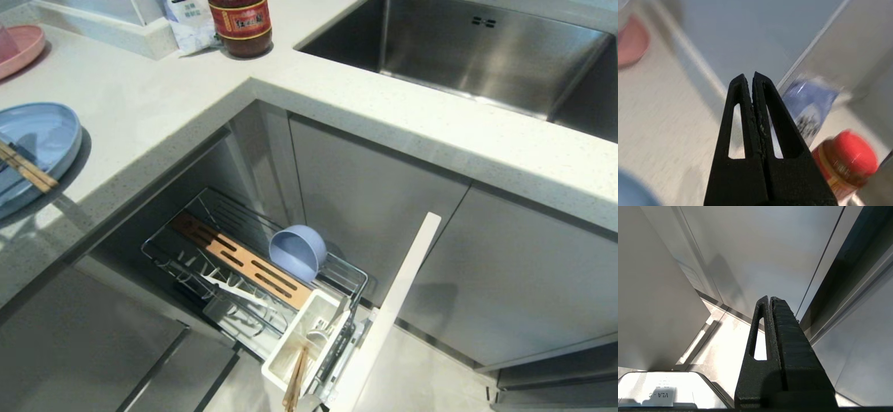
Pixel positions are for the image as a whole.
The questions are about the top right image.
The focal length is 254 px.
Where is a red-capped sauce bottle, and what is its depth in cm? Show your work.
Position in the image: (845, 161)
Edge pixels: (833, 137), (862, 186)
Span in pixels = √((862 − 833)² + (186 − 137)²) = 57 px
Real span ≈ 7.9 cm
Distance = focal length × real span / span in pixels = 254 × 7.9 / 57 = 35.2 cm
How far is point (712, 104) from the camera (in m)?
0.454
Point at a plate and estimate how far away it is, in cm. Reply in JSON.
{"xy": [620, 189], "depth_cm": 28.3}
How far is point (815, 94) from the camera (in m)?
0.415
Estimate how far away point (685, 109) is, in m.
0.448
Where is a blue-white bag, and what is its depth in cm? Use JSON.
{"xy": [806, 107], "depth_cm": 40.5}
